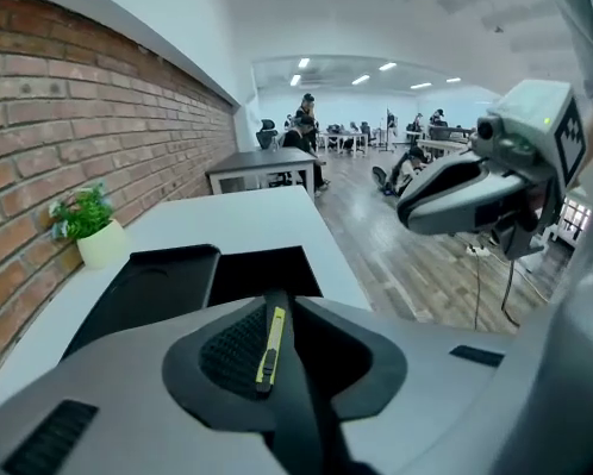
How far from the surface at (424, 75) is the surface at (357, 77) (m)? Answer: Around 1.91 m, point to point.
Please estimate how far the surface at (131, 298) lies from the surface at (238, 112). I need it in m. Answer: Looks like 2.74 m.
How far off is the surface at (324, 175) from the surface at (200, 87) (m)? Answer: About 2.83 m.
